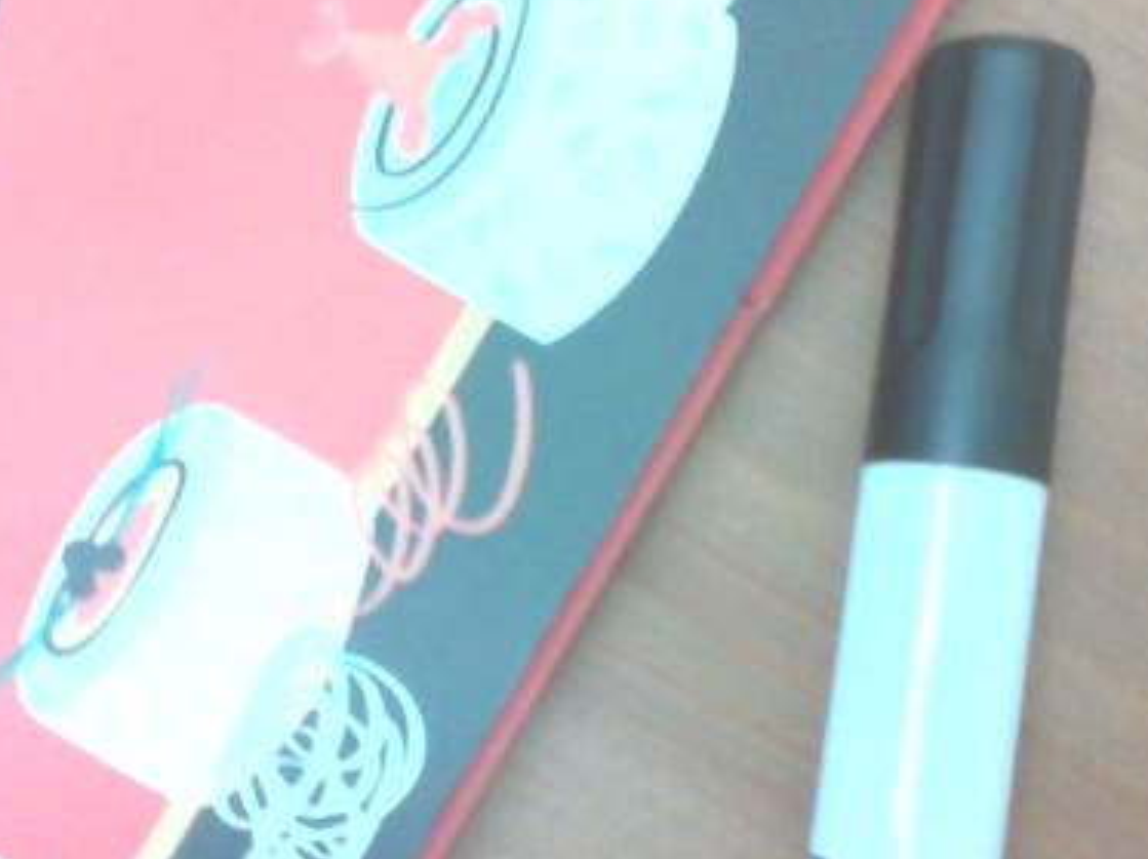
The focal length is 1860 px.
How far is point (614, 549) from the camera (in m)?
0.147
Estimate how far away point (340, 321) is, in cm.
14.5
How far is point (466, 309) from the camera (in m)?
0.145
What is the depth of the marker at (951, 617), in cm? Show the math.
True span ≈ 1.4 cm
Edge pixels: (843, 602), (1029, 628)
Span in pixels = √((1029 - 843)² + (628 - 602)²) = 188 px
Distance = focal length × true span / span in pixels = 1860 × 1.4 / 188 = 13.9 cm
